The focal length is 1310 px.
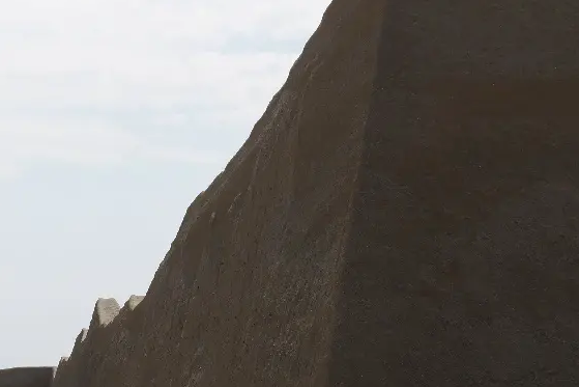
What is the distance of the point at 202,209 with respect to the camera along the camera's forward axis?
3648 centimetres

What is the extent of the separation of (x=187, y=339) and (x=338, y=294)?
13447mm

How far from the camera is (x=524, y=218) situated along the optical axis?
795 inches

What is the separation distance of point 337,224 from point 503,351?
3504 millimetres

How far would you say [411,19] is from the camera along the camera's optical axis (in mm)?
21735

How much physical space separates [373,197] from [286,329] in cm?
317

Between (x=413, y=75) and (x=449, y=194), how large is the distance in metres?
2.21

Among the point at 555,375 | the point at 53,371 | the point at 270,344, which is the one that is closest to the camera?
the point at 555,375

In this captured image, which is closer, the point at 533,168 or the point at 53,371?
the point at 533,168

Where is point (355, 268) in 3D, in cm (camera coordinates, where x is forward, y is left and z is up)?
(1942, -98, -110)

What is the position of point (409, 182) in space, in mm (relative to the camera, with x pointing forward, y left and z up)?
(20331, -1850, 172)

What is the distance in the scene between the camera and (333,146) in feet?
73.9

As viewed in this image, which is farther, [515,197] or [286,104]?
[286,104]

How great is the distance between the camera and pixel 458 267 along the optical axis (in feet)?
64.3

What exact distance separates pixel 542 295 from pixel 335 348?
10.8ft

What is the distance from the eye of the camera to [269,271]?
24550mm

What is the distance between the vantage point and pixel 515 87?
70.0 ft

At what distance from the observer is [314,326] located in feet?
66.0

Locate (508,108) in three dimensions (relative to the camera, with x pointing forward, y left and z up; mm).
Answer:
(21144, -3482, 1348)

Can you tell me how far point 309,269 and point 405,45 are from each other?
3.96 m

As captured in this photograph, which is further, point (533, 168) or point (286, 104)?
point (286, 104)

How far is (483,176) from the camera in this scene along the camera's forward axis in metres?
20.4

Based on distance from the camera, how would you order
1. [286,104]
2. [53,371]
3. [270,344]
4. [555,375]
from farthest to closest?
[53,371], [286,104], [270,344], [555,375]
